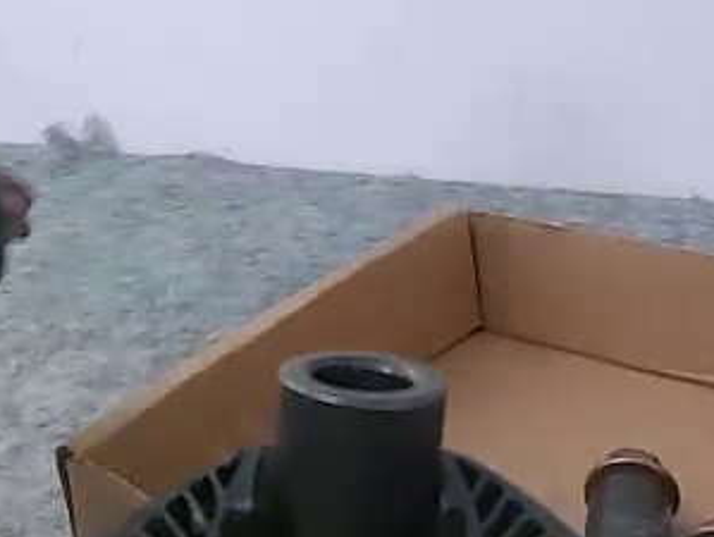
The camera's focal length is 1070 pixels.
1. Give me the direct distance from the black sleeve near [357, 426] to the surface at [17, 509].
18.6 cm.
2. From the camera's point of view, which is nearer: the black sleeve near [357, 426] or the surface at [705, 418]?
The black sleeve near [357, 426].
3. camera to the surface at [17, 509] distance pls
27.2 cm.
